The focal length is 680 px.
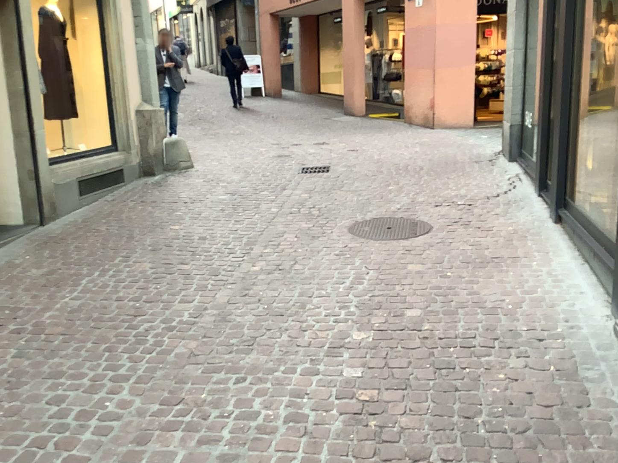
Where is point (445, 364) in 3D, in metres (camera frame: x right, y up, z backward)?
(0.66, -0.64, -3.26)

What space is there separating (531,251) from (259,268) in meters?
1.92

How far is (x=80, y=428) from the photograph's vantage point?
288cm

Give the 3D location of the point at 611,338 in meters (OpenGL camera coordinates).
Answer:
(1.51, -0.53, -3.39)

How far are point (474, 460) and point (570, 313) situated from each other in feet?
4.94

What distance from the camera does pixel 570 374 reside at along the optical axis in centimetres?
309

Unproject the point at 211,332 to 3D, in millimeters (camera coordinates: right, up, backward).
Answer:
(-550, -569, -3815)

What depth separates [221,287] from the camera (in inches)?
178

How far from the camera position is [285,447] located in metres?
2.67

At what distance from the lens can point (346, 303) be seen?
4.12 meters

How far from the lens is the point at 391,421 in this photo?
110 inches

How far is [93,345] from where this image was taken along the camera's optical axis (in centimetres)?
370

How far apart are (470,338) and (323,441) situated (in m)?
1.16

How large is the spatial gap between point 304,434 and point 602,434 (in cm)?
116

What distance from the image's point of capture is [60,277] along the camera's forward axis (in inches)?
191

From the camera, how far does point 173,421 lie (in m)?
2.90
